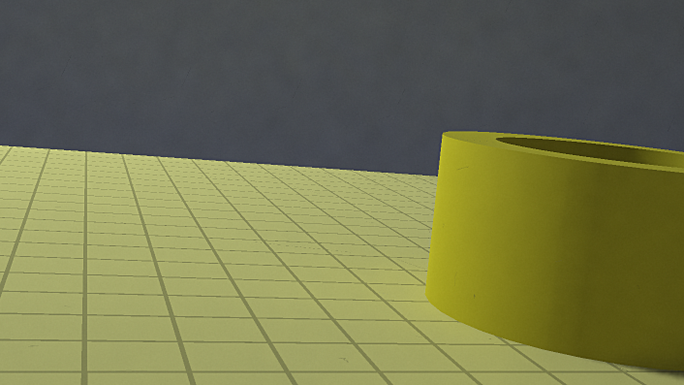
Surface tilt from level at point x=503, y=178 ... 90°
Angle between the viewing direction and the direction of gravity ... 82°
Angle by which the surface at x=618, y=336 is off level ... 90°
